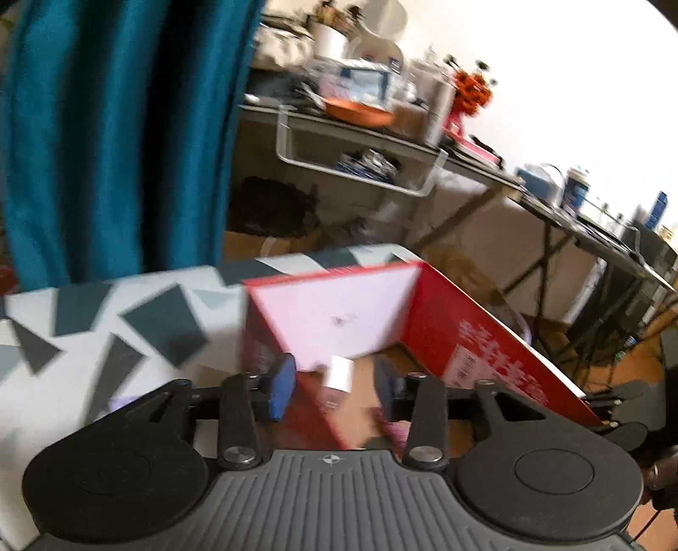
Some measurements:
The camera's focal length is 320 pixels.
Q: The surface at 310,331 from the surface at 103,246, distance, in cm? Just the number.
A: 33.3
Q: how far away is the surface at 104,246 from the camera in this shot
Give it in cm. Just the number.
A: 37.3
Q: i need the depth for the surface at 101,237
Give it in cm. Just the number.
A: 36.2
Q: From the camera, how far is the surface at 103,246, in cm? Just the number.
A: 37.1
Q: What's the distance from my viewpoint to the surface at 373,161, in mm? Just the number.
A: 702
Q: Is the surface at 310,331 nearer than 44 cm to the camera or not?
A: yes
